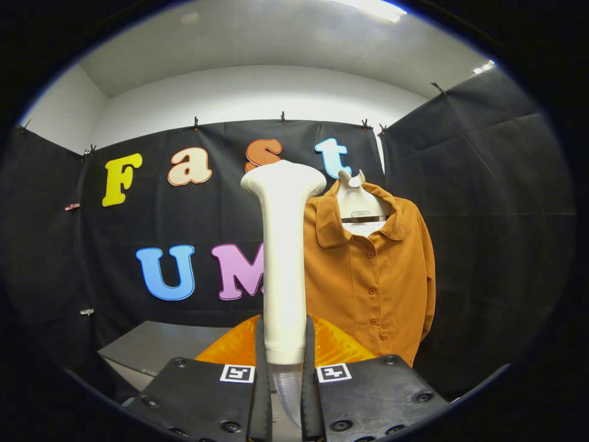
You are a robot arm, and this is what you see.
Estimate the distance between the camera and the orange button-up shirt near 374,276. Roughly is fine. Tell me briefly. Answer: Maybe 42 centimeters.
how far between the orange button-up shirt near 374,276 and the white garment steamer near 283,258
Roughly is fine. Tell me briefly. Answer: 36 centimeters
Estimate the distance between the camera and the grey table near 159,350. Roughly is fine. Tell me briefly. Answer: Roughly 34 centimeters from the viewpoint.
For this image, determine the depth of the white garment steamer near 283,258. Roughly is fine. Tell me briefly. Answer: Maybe 13 centimeters.
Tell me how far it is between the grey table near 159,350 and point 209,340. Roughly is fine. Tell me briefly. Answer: 16 centimeters or so.
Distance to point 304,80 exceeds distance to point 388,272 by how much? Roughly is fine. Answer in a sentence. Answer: That's about 73 centimeters.
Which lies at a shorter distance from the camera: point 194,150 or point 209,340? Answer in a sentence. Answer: Point 209,340 is closer to the camera.
